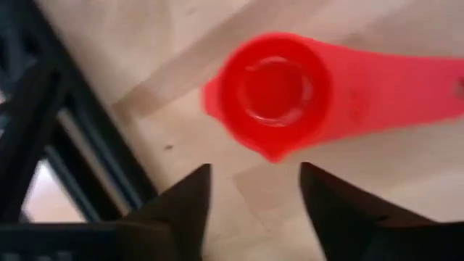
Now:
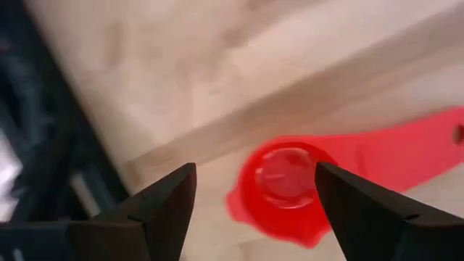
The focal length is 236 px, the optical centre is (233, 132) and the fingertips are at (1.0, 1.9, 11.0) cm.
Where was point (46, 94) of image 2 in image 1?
[25, 32]
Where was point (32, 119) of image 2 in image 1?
[12, 59]
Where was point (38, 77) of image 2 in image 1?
[16, 16]
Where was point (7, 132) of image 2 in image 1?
out of view
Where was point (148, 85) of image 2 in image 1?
[123, 15]
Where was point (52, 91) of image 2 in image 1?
[28, 28]
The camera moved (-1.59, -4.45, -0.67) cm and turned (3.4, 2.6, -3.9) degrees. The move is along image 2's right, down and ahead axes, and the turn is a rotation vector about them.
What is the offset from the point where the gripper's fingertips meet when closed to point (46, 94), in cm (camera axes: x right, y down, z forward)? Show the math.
In image 1: (25, 32)
Lens distortion: small
With the camera's turn undone = (25, 32) rotated by (-3.4, -2.6, 3.9) degrees = (18, 30)
Disparity in y = 30 − 94 = -64 px
Pixels from centre = 30 − 132 = -102 px
Depth = (focal length × move down − pixels from centre × move ahead) ÷ disparity = (236 × (-4.45) − (-102) × (-0.67)) ÷ (-64) = (-1050.2 − 68.34) ÷ (-64) = -1118.54 ÷ (-64) = 17.5 cm
Right of the camera ≈ -14.1 cm
Down from the camera ≈ -2.9 cm
Offset = (right, down, depth) − fingertips = (-14.1, -2.9, 17.5) − (1.0, 1.9, 11.0) = (-15.1, -4.8, 6.5) cm
Is that point where the fingertips would close? no
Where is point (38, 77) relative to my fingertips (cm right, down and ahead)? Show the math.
In image 1: (16, 16)
Lens distortion: small
With the camera's turn undone = (16, 16) rotated by (-3.4, -2.6, 3.9) degrees = (10, 14)
Disparity in y = 14 − 77 = -63 px
Pixels from centre = 14 − 132 = -118 px
Depth = (focal length × move down − pixels from centre × move ahead) ÷ disparity = (236 × (-4.45) − (-118) × (-0.67)) ÷ (-63) = (-1050.2 − 79.06) ÷ (-63) = -1129.26 ÷ (-63) = 17.9 cm
Right of the camera ≈ -15.1 cm
Down from the camera ≈ -4.3 cm
Offset = (right, down, depth) − fingertips = (-15.1, -4.3, 17.9) − (1.0, 1.9, 11.0) = (-16.1, -6.2, 6.9) cm
Is that point where the fingertips would close? no
